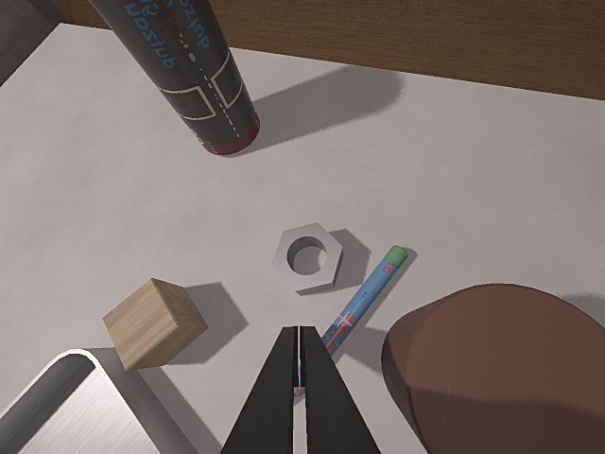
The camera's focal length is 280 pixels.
Is the pen positioned to the left or right of the gripper in this frame?
=> right
Say whether the arm needs to shift left or right to align with the cylinder @ [499, 373].
=> right
Is the separation between the nut and the tool tip below 0.1m?
=> yes
Gripper-frame vertical error to the spot at pixel [344, 337]?
=> down by 0.005m
Which is the shorter reach from the fingertips, the cube or the can @ [188, 66]?
=> the cube
Which way, and how far, should the hand shift sideways to be centered on the spot at pixel [43, 358]?
=> left by 0.177m
